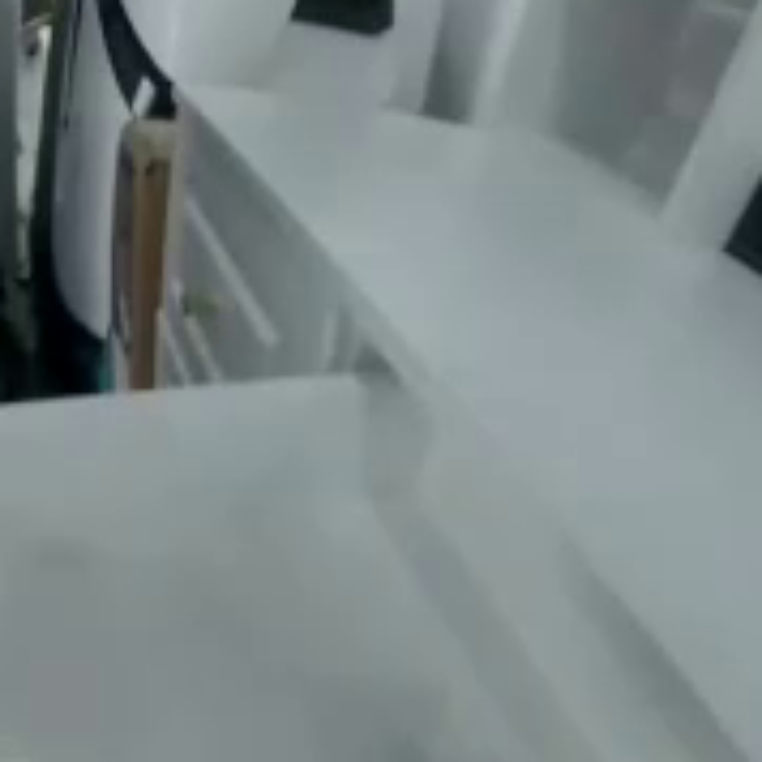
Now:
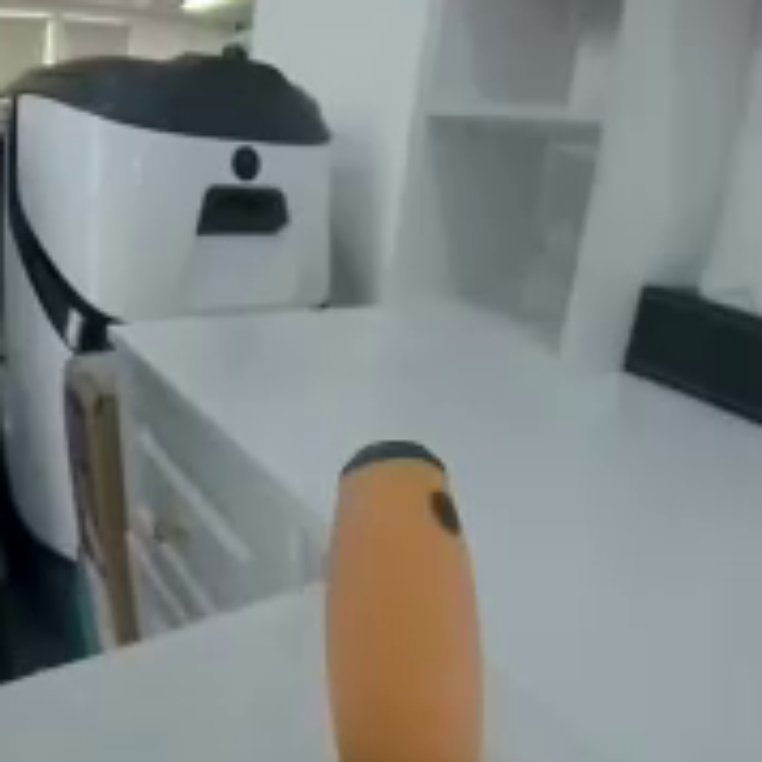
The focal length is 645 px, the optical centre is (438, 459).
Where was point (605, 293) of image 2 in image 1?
[726, 162]
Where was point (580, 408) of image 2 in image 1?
[672, 276]
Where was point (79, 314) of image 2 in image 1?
[150, 83]
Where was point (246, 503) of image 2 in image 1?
[285, 280]
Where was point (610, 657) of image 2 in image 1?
[669, 523]
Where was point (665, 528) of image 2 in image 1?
[747, 411]
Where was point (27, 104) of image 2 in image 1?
out of view
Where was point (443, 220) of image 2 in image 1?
[561, 51]
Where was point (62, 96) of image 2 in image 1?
out of view
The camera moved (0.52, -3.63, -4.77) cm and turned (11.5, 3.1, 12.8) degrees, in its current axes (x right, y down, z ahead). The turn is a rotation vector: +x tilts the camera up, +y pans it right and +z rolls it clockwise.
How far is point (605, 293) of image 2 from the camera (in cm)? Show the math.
Match in image 1: (726, 162)
Lens distortion: too large to triangulate
Depth ≈ 65.2 cm
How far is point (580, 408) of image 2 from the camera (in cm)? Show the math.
Match in image 1: (672, 276)
Lens distortion: too large to triangulate
Depth ≈ 56.6 cm
